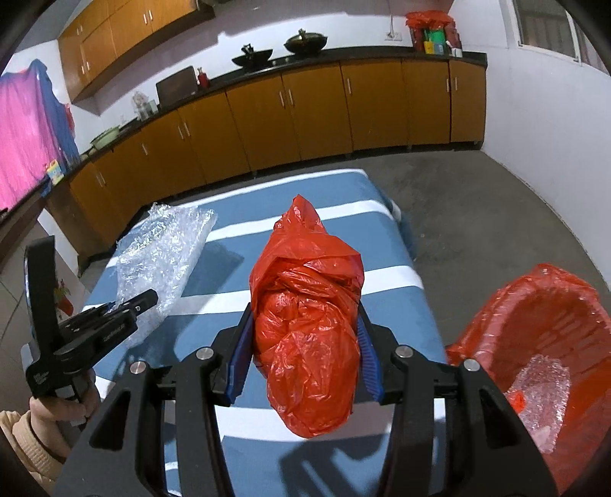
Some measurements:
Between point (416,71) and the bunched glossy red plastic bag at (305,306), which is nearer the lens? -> The bunched glossy red plastic bag at (305,306).
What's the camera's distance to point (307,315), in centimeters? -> 9.8 cm.
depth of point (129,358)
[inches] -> 8.0 in.
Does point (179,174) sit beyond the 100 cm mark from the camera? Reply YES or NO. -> YES.
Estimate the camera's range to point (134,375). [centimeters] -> 5.5 cm.
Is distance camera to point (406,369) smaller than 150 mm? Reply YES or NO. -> YES.
